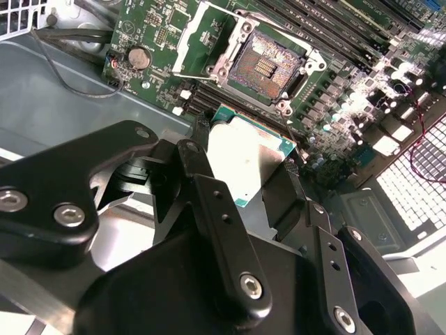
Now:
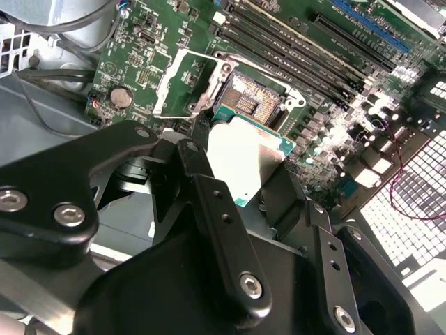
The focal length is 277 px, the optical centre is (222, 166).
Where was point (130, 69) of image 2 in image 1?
[148, 28]
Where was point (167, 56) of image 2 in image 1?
[186, 14]
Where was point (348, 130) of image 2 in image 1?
[368, 97]
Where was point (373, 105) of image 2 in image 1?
[396, 69]
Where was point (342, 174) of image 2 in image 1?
[359, 142]
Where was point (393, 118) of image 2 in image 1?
[417, 83]
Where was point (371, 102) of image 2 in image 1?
[394, 67]
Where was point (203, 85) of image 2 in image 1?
[223, 45]
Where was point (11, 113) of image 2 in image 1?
[31, 71]
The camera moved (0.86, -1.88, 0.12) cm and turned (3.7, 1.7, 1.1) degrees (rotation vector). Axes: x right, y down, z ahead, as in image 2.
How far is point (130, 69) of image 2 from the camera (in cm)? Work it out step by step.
In image 1: (148, 28)
Lens distortion: small
With the camera's turn undone = (148, 28) rotated by (-3.7, -1.7, -1.1) degrees = (139, 50)
Shift in y = 50 - 69 = -19 px
Pixels from centre = 50 - 166 = -116 px
Depth = (focal length · move down - pixels from centre · move ahead) / shift = (277 · (-1.88) - (-116) · 0.12) / (-19) = (-520.76 - (-13.92)) / (-19) = -506.84 / (-19) = 26.7 cm
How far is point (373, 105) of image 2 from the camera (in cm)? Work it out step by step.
In image 1: (396, 69)
Lens distortion: small
With the camera's turn undone = (396, 69) rotated by (-3.7, -1.7, -1.1) degrees = (380, 87)
Shift in y = 87 - 105 = -18 px
Pixels from centre = 87 - 166 = -79 px
Depth = (focal length · move down - pixels from centre · move ahead) / shift = (277 · (-1.88) - (-79) · 0.12) / (-18) = (-520.76 - (-9.48)) / (-18) = -511.28 / (-18) = 28.4 cm
